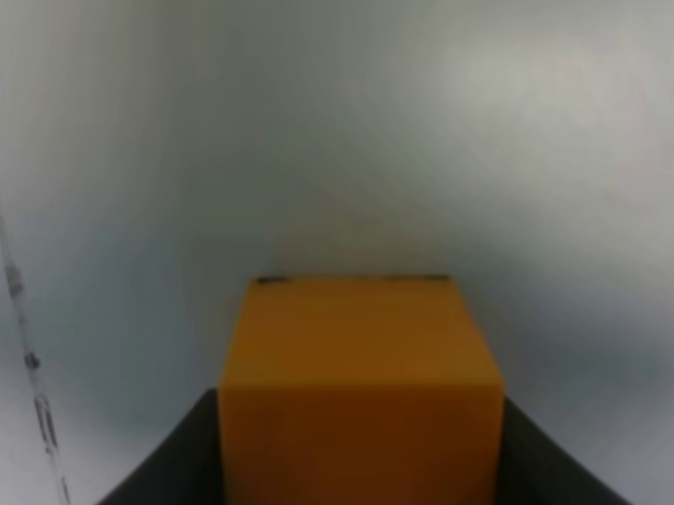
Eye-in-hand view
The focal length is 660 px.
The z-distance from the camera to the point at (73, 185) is 128 millimeters.
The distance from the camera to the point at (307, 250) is 133 millimeters.
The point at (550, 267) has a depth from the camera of 136 millimeters.
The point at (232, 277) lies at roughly 135 millimeters from the camera.
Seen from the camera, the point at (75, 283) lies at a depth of 136 millimeters.
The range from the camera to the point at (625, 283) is 137 millimeters.
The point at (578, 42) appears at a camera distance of 119 millimeters.
